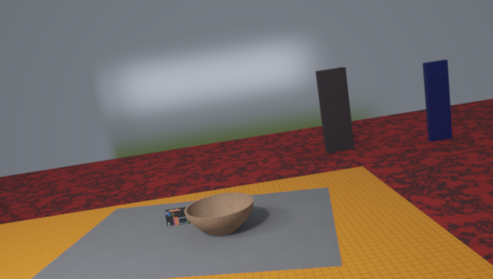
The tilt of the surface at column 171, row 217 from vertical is 0 degrees.
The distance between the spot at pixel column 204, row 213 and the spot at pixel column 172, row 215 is 0.087 m.
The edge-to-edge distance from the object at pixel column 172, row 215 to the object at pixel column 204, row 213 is 0.032 m.
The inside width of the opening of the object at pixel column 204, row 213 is 0.149 m.
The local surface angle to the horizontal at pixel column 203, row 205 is 66 degrees.
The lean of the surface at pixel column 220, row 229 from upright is 41 degrees.
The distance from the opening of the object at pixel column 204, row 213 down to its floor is 0.056 m.
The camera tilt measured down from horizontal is 10 degrees.
